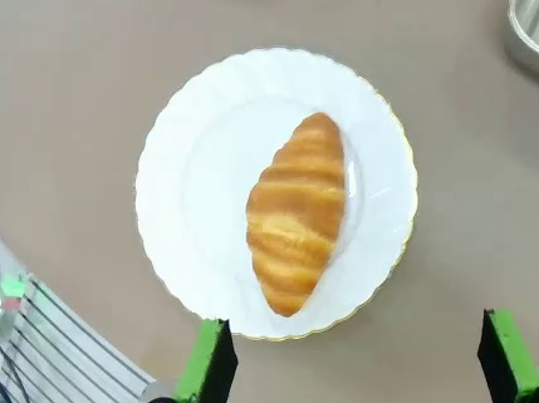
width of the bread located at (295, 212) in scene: 6.7 cm
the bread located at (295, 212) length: 13.2 cm
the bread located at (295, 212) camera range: 29.9 cm
